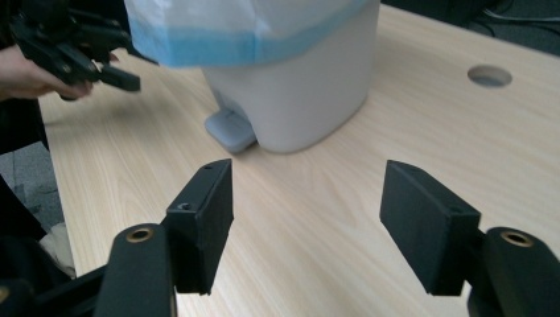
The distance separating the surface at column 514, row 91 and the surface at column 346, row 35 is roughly 24.0 centimeters.
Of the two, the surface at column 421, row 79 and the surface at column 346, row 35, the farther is the surface at column 421, row 79.
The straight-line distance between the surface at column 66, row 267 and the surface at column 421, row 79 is 54.1 centimeters.
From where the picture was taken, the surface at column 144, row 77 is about 49.8 centimeters away.
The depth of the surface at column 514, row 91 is 34.4 centimeters.
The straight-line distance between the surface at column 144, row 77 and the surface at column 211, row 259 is 50.2 centimeters.
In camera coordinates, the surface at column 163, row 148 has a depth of 37.4 centimeters.
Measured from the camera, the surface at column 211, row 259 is 7.8 centimeters away.
